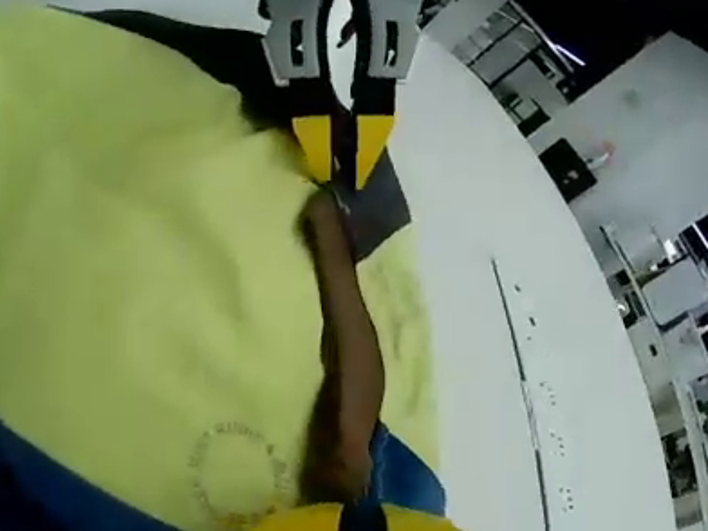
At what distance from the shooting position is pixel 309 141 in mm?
207

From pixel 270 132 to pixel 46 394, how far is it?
0.576 feet

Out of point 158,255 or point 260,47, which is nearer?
point 158,255

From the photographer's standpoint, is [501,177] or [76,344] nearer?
[76,344]

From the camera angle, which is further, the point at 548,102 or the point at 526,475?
the point at 548,102

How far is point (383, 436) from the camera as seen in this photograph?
133 mm

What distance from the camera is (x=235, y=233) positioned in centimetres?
15.4

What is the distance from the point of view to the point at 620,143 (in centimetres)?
214.9

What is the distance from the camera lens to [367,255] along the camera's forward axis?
0.683 ft

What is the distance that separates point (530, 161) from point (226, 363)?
3.142 feet

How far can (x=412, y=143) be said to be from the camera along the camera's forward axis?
0.372 m

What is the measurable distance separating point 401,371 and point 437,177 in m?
0.239

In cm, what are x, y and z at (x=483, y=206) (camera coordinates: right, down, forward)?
(14.0, -6.7, 39.9)

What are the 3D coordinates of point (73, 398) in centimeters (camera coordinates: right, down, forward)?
(-8.5, 3.6, 8.7)

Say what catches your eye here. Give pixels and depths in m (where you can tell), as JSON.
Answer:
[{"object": "yellow garment", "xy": [67, 242], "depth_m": 0.107}, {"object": "table", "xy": [517, 333], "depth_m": 0.282}, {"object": "band", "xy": [342, 353]}, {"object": "white cabinet", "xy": [660, 134]}]

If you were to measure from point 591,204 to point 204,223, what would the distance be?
2745 millimetres

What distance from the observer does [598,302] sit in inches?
22.82

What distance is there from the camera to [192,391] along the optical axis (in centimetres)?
11.2
